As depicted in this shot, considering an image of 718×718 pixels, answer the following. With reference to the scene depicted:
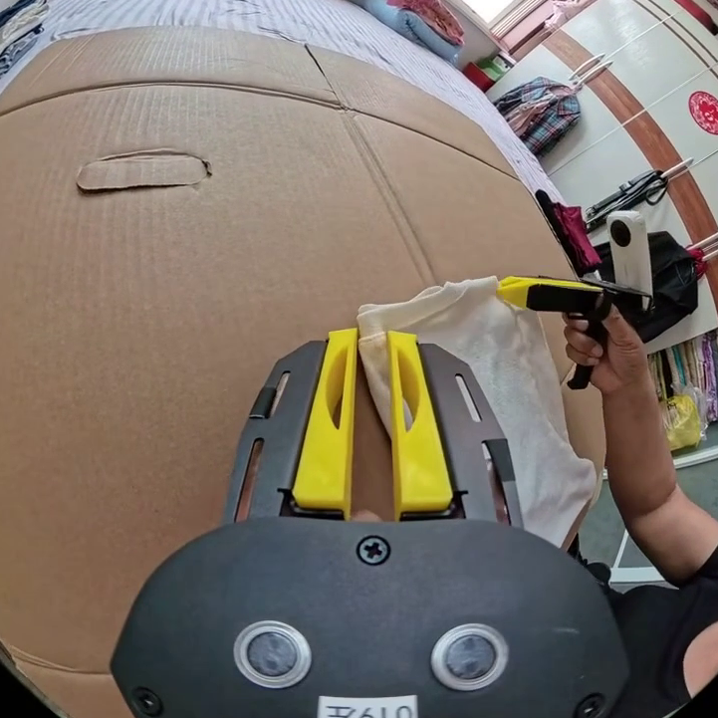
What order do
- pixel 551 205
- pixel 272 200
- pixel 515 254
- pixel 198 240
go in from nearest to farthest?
pixel 198 240, pixel 272 200, pixel 515 254, pixel 551 205

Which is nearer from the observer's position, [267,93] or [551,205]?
[267,93]

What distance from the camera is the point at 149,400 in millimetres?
143

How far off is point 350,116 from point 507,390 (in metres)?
0.445

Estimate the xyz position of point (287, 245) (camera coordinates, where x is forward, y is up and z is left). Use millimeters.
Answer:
(220, 94, 61)

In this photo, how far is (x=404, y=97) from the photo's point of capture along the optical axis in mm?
470

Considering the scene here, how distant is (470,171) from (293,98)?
1.318 feet

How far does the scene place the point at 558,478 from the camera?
0.319 m

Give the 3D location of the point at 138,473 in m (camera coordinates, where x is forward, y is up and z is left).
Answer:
(0.129, -0.070, 0.129)

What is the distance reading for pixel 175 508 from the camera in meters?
0.135

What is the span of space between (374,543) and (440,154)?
0.600m

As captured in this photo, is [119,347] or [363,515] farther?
[363,515]

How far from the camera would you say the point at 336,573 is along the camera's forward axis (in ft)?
0.155

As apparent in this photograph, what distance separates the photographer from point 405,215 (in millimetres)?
315

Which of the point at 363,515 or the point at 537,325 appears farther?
the point at 537,325

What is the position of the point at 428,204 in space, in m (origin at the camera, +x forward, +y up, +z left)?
(0.352, 0.216, -0.098)

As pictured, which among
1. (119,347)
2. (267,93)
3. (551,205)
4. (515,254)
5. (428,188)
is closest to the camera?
(119,347)

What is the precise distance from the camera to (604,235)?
150.2 centimetres

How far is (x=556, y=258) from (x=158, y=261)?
0.881 m

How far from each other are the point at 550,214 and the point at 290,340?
1.065 meters

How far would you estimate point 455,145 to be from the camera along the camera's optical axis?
50.7cm

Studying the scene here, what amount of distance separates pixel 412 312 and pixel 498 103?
2726 mm

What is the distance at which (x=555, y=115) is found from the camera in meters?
1.300
